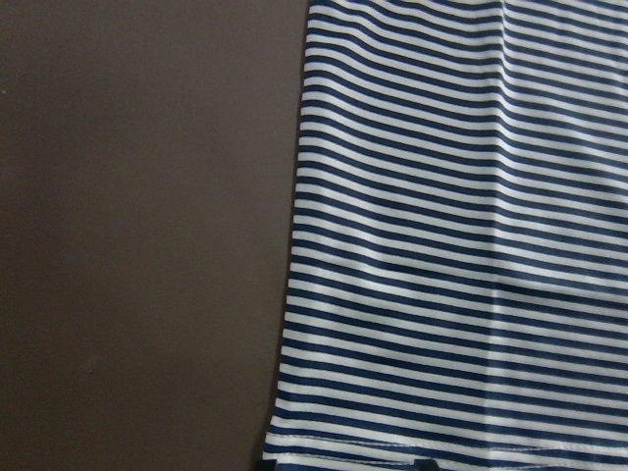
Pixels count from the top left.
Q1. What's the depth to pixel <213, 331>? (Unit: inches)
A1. 7

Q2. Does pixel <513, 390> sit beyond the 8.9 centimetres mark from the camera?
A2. Yes

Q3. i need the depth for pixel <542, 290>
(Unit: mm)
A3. 201

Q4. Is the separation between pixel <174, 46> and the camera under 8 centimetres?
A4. No

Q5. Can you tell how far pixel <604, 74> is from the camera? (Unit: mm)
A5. 221

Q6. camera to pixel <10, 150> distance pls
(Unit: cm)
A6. 18

